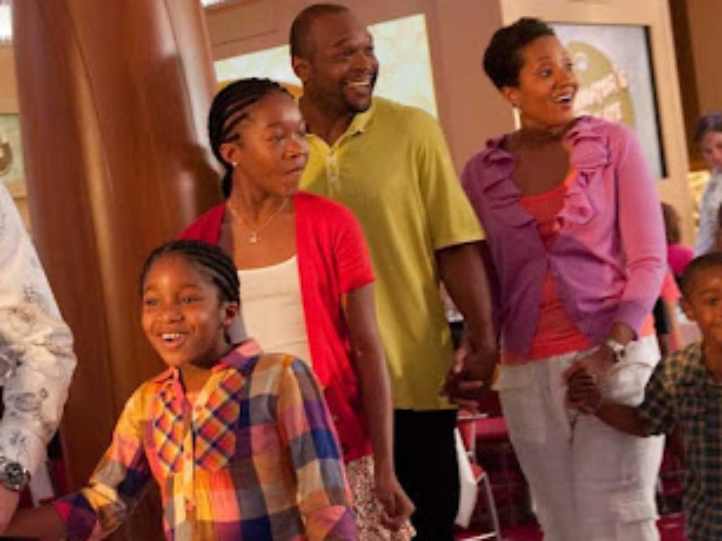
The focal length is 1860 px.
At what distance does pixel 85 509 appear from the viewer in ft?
9.61

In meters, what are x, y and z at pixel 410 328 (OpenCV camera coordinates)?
(0.11, 0.13, 4.17)

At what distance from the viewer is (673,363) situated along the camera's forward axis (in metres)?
4.04

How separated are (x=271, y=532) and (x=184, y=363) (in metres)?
0.31

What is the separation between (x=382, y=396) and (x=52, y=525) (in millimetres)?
941

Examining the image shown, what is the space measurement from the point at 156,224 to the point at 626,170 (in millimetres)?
1101

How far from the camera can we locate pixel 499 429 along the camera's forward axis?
8.17m

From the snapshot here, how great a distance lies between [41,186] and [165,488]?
5.79 ft

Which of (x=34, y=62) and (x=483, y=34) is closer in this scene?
(x=34, y=62)

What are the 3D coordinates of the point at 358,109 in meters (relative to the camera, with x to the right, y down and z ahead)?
(-0.01, -0.35, 4.11)

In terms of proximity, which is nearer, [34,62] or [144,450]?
[144,450]

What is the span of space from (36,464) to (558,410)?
5.16 ft

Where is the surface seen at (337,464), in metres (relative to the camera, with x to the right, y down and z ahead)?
(-0.04, 0.31, 2.93)

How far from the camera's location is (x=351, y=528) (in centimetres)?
291

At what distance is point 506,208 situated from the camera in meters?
4.29

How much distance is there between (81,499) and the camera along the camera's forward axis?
9.65 ft

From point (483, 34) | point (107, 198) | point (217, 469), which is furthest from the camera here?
point (483, 34)

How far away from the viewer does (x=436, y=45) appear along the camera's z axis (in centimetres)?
1276

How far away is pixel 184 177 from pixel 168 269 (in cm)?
153

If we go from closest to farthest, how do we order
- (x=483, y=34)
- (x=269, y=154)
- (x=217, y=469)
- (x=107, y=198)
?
(x=217, y=469) < (x=269, y=154) < (x=107, y=198) < (x=483, y=34)

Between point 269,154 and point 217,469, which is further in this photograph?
point 269,154

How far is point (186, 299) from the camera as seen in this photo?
2.96 meters

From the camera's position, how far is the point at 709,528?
4.01 meters
